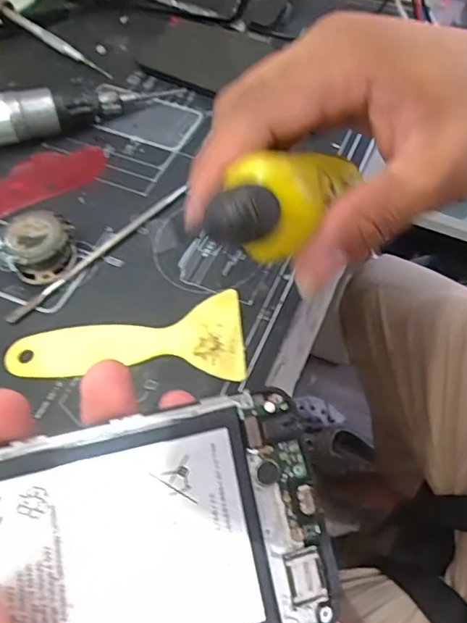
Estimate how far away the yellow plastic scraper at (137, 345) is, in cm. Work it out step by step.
Edge pixels: (6, 351), (244, 349)
Physical size ≈ 13.0 cm
Size in the image = √((244 − 6)² + (351 − 349)²) = 238 px
Focal length ≈ 530 px
Distance = focal length × physical size ÷ size in the image = 530 × 13.0 ÷ 238 = 28.9 cm
